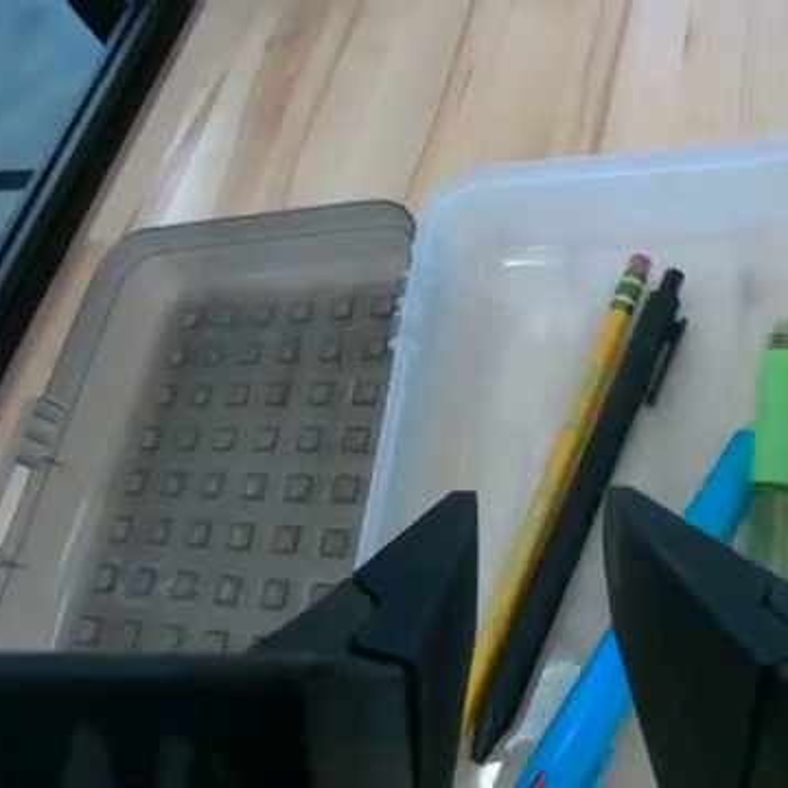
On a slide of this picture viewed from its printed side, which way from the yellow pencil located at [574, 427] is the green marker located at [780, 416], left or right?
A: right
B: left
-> A
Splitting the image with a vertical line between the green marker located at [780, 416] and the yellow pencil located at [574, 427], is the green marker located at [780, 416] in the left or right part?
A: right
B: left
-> A
